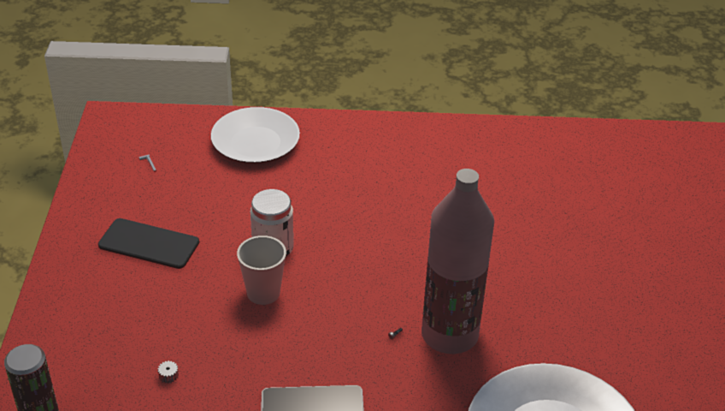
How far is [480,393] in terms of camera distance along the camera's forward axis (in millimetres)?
1597

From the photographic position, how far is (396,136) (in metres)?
2.071

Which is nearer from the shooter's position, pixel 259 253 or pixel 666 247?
pixel 259 253

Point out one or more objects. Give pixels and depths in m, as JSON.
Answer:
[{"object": "gear", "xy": [167, 372], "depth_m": 1.619}, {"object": "plate", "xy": [255, 134], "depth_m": 2.058}]

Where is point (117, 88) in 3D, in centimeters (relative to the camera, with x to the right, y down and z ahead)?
(-63.2, -30.1, 289.5)

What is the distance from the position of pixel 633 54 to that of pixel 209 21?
4.835ft

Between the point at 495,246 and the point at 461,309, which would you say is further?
the point at 495,246

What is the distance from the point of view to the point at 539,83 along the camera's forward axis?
371.0 cm

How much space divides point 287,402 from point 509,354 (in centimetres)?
34.3

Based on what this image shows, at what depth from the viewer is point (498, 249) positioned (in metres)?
1.851

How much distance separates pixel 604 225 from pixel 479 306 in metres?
0.376

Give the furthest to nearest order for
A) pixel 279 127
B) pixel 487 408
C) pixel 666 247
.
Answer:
pixel 279 127, pixel 666 247, pixel 487 408

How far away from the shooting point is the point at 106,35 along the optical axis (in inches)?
152.00

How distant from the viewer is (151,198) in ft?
6.319

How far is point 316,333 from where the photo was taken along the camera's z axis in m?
1.704

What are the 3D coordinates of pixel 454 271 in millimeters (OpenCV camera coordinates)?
(128, 91, 1565)

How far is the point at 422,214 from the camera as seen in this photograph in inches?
75.26

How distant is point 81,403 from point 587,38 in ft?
9.033
